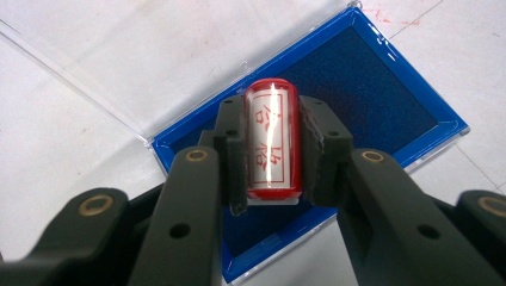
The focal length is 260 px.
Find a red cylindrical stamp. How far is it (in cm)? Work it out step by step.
Position in the image: (271, 98)
Edges: (270, 79), (275, 199)
Apparent size = √((275 - 270)² + (199 - 79)²) = 120 px
Physical size ≈ 4.9 cm
Distance = focal length × physical size / apparent size = 260 × 4.9 / 120 = 10.6 cm
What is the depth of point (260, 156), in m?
0.101
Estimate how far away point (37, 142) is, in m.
0.170
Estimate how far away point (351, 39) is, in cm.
13.6
